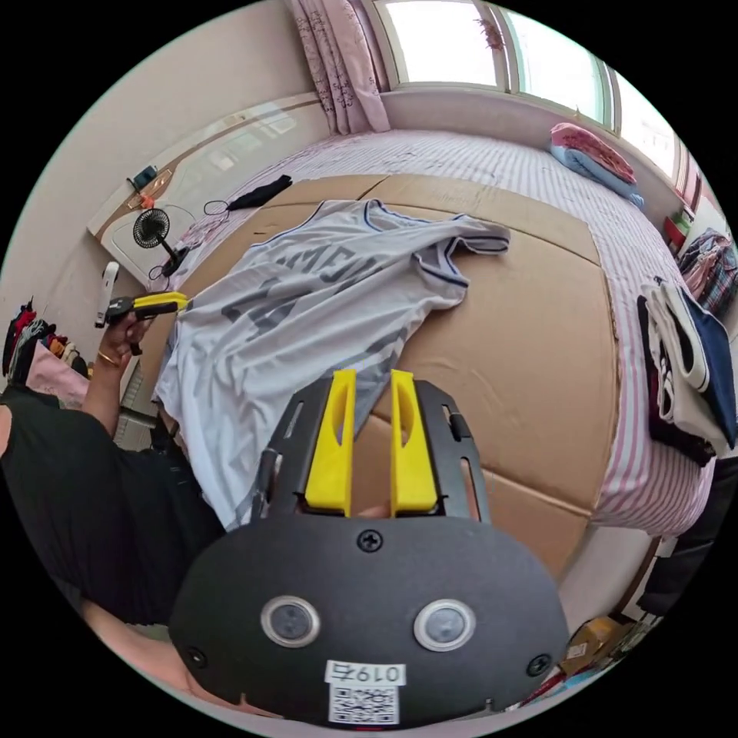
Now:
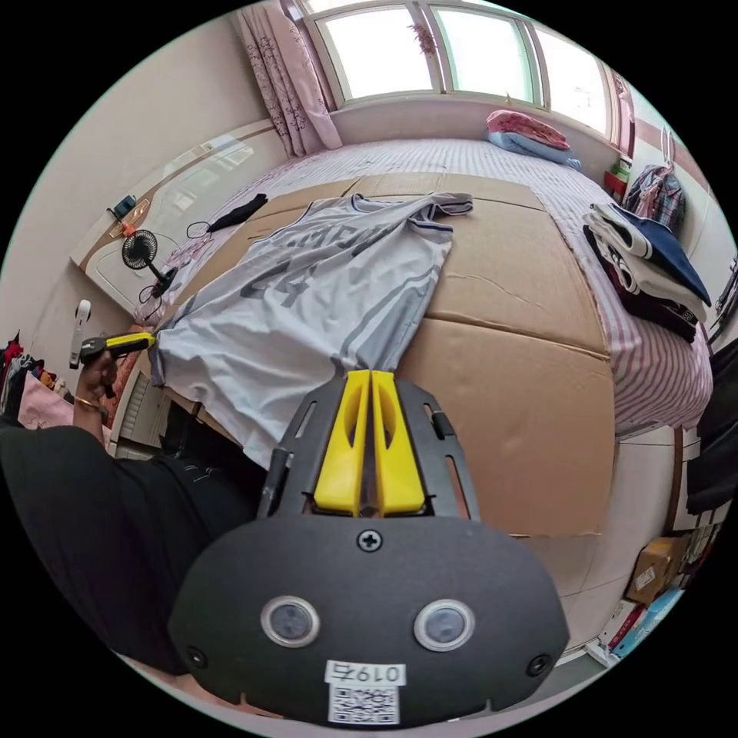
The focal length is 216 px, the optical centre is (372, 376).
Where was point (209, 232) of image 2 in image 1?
[227, 210]
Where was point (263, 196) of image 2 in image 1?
[287, 178]
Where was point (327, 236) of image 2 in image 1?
[320, 258]
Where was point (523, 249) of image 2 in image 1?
[555, 330]
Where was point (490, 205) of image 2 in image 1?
[533, 245]
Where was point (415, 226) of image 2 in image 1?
[419, 267]
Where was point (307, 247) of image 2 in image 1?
[295, 270]
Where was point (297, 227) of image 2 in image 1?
[296, 236]
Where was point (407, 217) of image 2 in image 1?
[414, 252]
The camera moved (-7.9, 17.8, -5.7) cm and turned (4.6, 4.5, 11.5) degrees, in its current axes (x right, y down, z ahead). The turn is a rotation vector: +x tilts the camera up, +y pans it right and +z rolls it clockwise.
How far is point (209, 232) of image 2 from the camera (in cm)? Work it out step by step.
Match in image 1: (227, 210)
Lens distortion: too large to triangulate
Depth ≈ 93.0 cm
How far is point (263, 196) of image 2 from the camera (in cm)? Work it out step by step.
Match in image 1: (287, 178)
Lens distortion: too large to triangulate
Depth ≈ 91.9 cm
